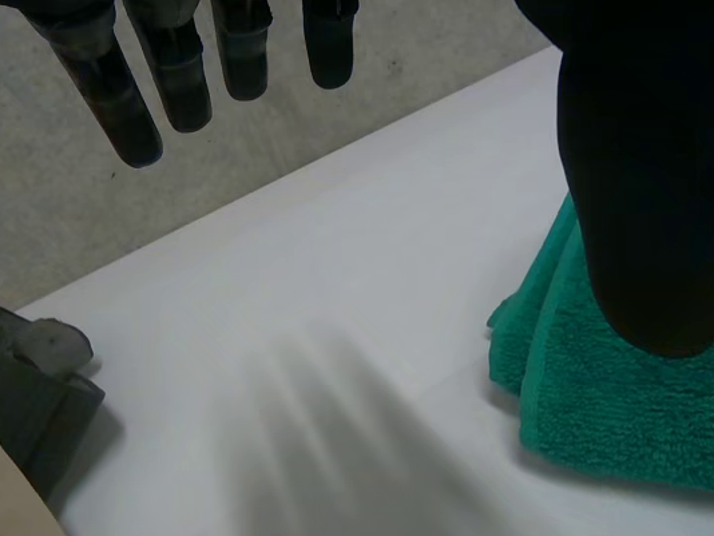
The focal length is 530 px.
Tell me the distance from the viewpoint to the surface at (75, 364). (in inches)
around 15.0 inches
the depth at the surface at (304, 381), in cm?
around 30.2 centimeters
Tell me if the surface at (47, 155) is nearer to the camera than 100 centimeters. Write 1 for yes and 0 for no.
1
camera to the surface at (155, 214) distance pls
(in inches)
around 27.9 inches
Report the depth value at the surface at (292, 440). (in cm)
around 26.4 centimeters
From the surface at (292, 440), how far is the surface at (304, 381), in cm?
around 4.4 centimeters
